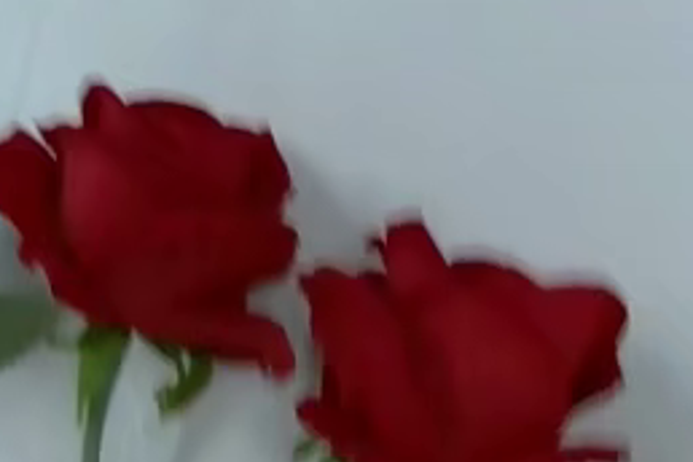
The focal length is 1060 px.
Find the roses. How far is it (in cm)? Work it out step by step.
Location: (159, 218)
Edges: (121, 325), (179, 102)
Span in pixels = √((179 - 121)² + (325 - 102)²) = 230 px
Real span ≈ 5.9 cm
Distance = focal length · real span / span in pixels = 1060 · 5.9 / 230 = 27.2 cm
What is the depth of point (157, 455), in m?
0.313
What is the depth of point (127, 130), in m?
0.258
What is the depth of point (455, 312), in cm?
22.9
